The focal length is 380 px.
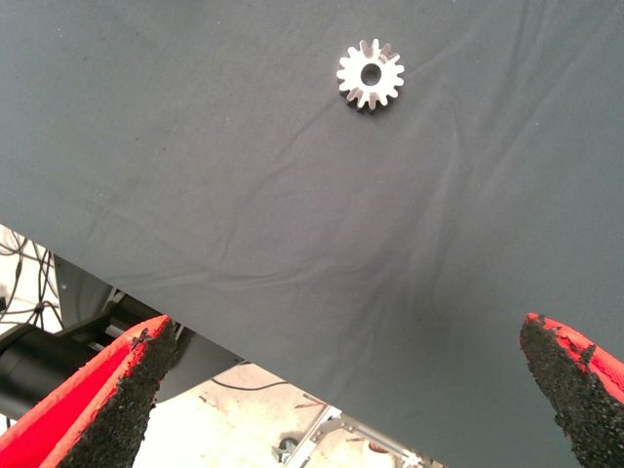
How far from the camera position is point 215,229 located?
1.141 feet

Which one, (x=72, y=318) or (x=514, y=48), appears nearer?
(x=514, y=48)

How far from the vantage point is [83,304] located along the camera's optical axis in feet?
3.340

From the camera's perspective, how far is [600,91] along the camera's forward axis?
1.021 feet

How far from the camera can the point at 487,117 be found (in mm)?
318

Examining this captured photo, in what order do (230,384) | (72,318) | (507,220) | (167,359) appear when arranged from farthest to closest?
(230,384)
(72,318)
(507,220)
(167,359)

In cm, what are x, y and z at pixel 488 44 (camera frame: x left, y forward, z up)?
(-14.1, 30.5, 15.2)

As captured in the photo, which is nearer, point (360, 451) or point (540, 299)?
point (540, 299)

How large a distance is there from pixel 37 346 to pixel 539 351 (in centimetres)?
69.0

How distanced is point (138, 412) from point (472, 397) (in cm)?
38.0

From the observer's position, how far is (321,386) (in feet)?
1.257

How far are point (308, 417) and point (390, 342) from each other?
44.12 inches

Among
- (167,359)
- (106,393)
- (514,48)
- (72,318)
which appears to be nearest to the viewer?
(106,393)

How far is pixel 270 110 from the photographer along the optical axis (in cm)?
32.3

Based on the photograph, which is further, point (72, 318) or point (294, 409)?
point (294, 409)

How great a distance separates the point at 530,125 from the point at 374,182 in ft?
0.464

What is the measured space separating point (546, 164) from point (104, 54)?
393 mm

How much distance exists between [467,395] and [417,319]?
10.0 cm

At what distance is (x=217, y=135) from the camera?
1.077ft

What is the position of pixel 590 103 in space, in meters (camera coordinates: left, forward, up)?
(-0.231, 0.314, 0.106)

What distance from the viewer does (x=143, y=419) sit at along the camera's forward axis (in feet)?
0.278

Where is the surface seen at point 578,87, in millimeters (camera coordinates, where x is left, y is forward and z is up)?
(-219, 311, 119)

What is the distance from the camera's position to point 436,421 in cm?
38.7
